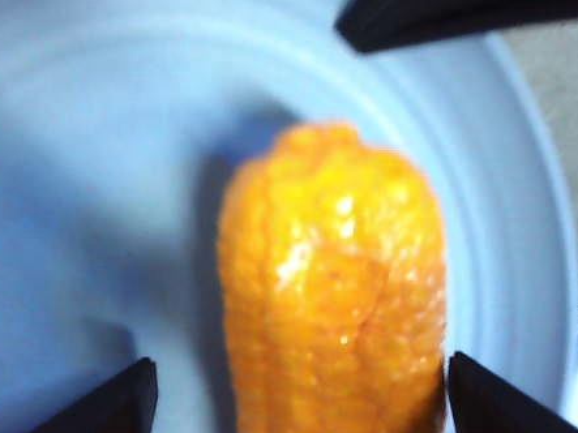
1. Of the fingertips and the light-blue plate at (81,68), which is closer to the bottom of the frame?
the fingertips
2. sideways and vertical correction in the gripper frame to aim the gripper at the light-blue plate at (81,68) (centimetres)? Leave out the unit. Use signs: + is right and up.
[-5.9, 5.6]
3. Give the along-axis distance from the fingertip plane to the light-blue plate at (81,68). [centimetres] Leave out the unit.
5.5
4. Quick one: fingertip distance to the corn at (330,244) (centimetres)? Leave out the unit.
2.9
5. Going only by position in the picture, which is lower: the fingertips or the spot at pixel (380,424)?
the spot at pixel (380,424)
